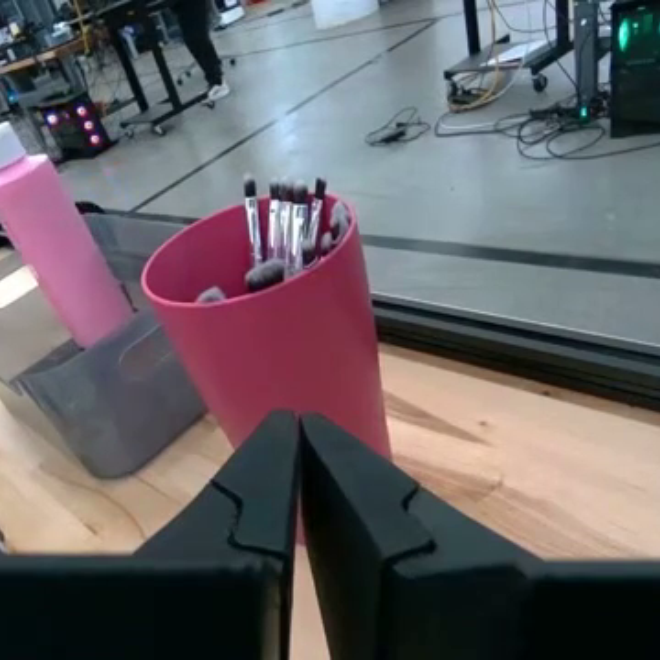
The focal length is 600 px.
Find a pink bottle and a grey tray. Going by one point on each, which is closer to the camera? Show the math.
Pink bottle: pixel (54, 233), depth ≈ 39.8 cm
Grey tray: pixel (52, 374), depth ≈ 28.3 cm
Compare the depths: 28.3 < 39.8
Closer: grey tray
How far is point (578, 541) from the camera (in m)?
0.219
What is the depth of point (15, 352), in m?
0.450
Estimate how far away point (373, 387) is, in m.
0.217
